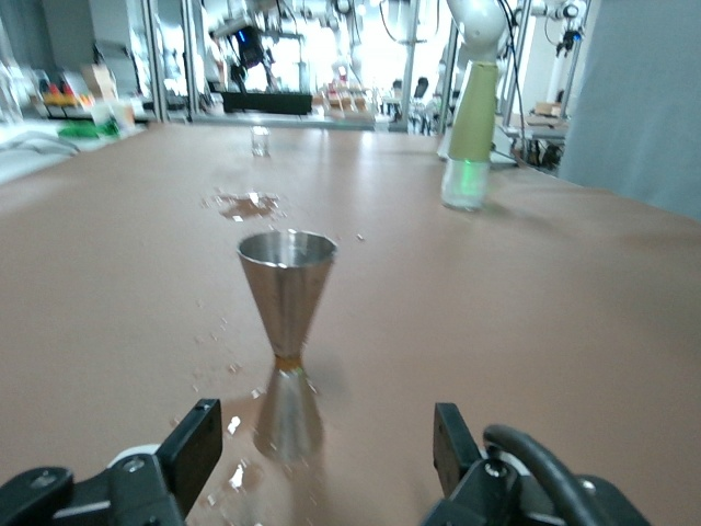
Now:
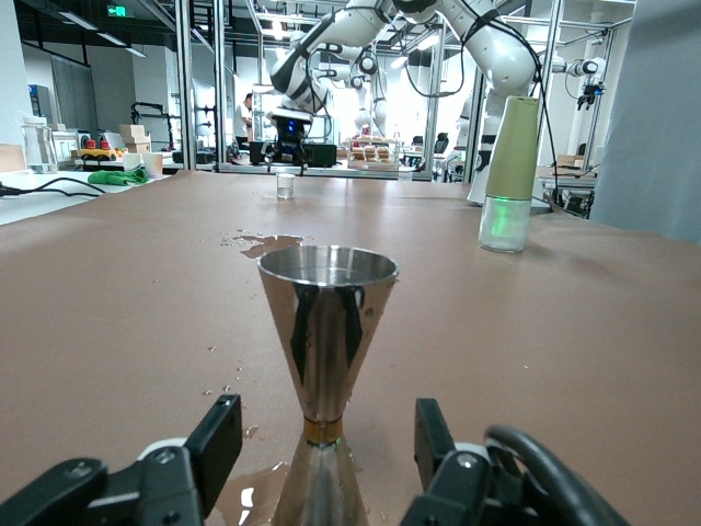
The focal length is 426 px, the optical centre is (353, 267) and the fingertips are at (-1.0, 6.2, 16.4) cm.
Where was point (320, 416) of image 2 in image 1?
[286, 354]
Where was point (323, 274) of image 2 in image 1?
[285, 252]
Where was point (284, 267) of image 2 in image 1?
[256, 249]
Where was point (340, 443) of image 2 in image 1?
[301, 373]
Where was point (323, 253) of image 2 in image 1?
[285, 236]
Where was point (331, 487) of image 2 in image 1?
[295, 402]
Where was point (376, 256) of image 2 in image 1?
[323, 239]
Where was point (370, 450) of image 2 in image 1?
[328, 380]
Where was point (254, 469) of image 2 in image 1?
[239, 395]
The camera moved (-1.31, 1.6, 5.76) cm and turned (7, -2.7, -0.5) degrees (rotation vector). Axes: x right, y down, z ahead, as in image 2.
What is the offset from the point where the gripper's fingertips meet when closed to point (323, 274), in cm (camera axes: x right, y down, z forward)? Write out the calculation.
Same point in image 1: (285, 252)
Lens distortion: small
Corrected for the turn = (285, 252) rotated by (-7, 2.7, 0.5) degrees = (305, 304)
Shift in y = 304 - 274 = 30 px
Pixels from centre = 304 - 267 = 37 px
Depth = (focal length * move down - pixels from centre * move ahead) / shift = (426 * 1.6 - 37 * 5.76) / 30 = (681.6 - 213.12) / 30 = 468.48 / 30 = 15.6 cm
Right of the camera = (x - centre x) * depth / focal length = (323 - 353) * 15.6 / 426 = -1.1 cm
Down from the camera = (y - centre y) * depth / focal length = (274 - 267) * 15.6 / 426 = 0.3 cm
From the fingertips = (right, down, depth) - fingertips = (-1.1, 0.3, 15.6) - (-1.0, 6.2, 16.4) = (-0.1, -5.9, -0.8) cm
If I closed now, would that point be between the fingertips? no
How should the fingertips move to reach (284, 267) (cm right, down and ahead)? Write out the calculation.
Same point in image 1: (256, 249)
Lens distortion: small
Corrected for the turn = (256, 249) rotated by (-7, 2.7, 0.5) degrees = (277, 300)
Shift in y = 300 - 267 = 33 px
Pixels from centre = 300 - 267 = 33 px
Depth = (focal length * move down - pixels from centre * move ahead) / shift = (426 * 1.6 - 33 * 5.76) / 33 = (681.6 - 190.08) / 33 = 491.52 / 33 = 14.9 cm
Right of the camera = (x - centre x) * depth / focal length = (284 - 353) * 14.9 / 426 = -2.4 cm
Down from the camera = (y - centre y) * depth / focal length = (267 - 267) * 14.9 / 426 = 0.0 cm
From the fingertips = (right, down, depth) - fingertips = (-2.4, 0.0, 14.9) - (-1.0, 6.2, 16.4) = (-1.4, -6.2, -1.5) cm
If I closed now, would that point be between the fingertips? no
